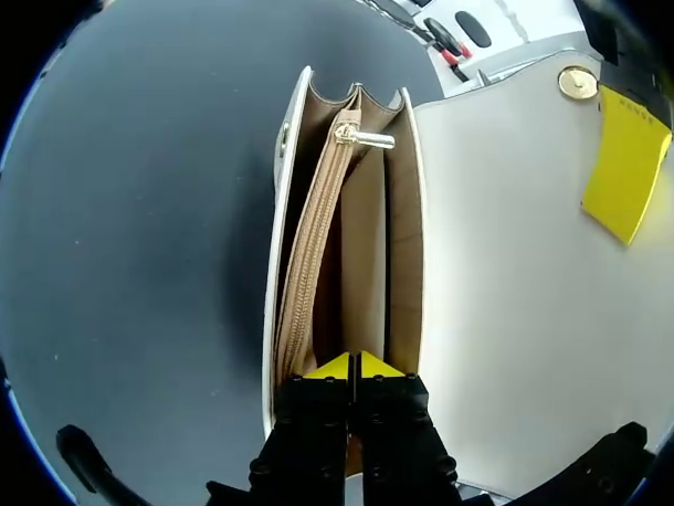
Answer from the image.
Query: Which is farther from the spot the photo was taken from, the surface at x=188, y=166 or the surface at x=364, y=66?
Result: surface at x=364, y=66
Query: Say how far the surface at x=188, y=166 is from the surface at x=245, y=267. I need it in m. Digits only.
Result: 0.096
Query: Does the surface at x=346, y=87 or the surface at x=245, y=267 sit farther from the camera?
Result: surface at x=346, y=87
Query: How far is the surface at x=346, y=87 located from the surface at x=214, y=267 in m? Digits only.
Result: 0.250
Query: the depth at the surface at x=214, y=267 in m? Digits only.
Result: 0.158
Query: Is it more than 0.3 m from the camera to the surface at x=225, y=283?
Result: no
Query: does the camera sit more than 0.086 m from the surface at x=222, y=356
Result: yes
